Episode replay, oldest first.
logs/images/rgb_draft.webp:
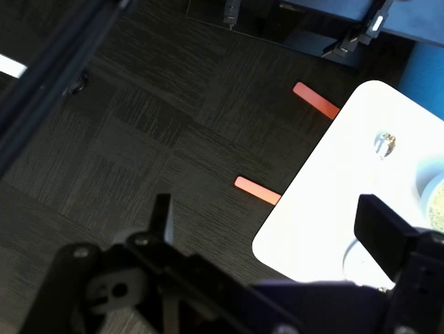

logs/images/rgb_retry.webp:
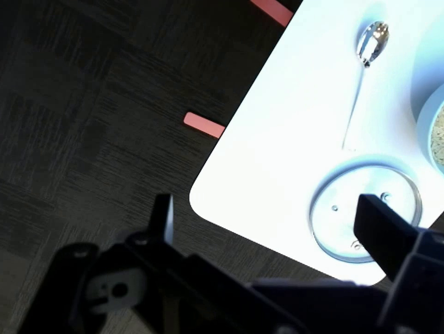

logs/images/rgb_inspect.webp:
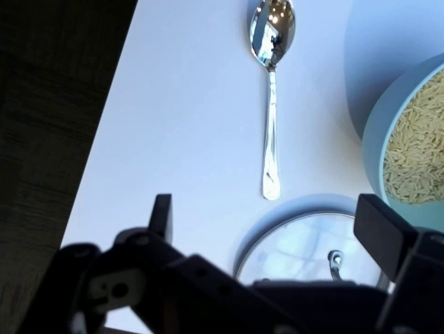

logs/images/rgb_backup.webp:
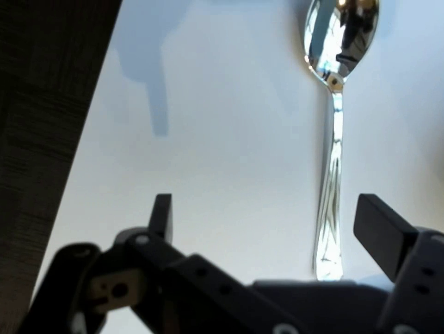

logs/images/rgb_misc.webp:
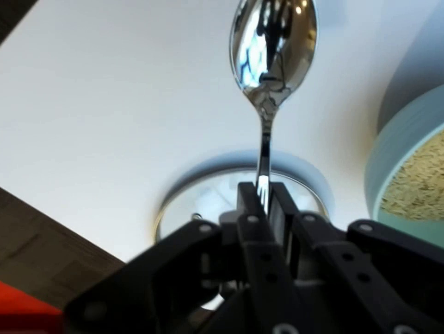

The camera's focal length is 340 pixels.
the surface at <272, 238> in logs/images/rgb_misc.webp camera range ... 0.11 m
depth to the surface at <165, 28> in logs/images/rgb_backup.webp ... 0.17 m
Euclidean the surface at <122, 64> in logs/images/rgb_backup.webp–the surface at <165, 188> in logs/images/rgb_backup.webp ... 0.07 m
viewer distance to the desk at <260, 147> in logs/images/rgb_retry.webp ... 0.48 m
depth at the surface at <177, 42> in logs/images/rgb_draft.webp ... 1.22 m
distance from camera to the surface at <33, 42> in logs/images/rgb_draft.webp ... 1.23 m
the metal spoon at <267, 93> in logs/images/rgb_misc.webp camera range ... 0.15 m
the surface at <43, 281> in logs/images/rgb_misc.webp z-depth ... 1.33 m
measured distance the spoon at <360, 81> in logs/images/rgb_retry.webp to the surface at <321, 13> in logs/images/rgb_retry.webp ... 0.10 m
